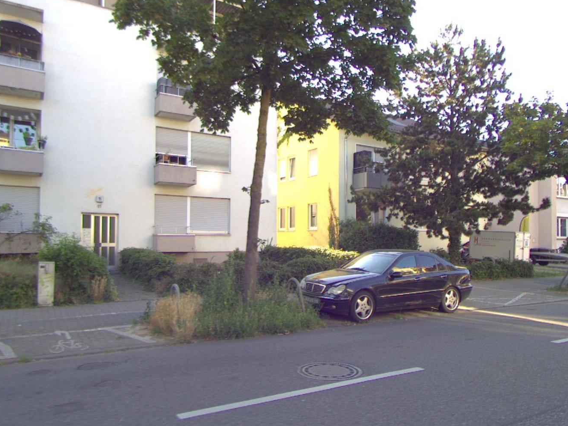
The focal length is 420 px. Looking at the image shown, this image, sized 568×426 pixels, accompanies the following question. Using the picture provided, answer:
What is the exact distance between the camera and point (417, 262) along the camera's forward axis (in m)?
9.64

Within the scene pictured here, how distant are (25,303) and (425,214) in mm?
15368

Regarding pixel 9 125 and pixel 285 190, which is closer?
pixel 9 125

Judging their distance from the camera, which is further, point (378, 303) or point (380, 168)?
point (380, 168)

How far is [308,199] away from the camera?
83.9 ft

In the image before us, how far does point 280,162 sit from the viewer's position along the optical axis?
2863 cm

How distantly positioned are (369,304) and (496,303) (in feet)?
14.8

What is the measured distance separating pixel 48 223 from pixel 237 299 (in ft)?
35.1

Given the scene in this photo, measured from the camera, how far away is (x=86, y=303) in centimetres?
927

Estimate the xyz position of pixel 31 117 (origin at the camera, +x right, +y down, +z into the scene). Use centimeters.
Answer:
(-1018, -370, 1685)

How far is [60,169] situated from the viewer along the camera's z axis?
1606cm

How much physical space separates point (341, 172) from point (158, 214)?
10.5 metres

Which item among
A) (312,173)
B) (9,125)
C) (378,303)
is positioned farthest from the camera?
(312,173)

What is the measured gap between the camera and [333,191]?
77.5ft

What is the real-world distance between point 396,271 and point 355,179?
1497 centimetres

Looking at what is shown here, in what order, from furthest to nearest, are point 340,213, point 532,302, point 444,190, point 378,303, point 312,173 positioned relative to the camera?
point 312,173 > point 340,213 > point 444,190 > point 532,302 > point 378,303

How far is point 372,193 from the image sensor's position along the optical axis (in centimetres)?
1993

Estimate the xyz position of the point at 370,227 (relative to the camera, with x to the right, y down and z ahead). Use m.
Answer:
(4.26, 0.71, 21.10)

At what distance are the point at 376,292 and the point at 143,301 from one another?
5.35m

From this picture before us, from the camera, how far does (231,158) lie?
20.0 meters

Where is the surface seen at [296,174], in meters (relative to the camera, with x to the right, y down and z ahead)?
(0.79, -2.31, 26.74)

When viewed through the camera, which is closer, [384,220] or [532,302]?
[532,302]

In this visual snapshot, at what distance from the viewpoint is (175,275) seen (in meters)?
11.2
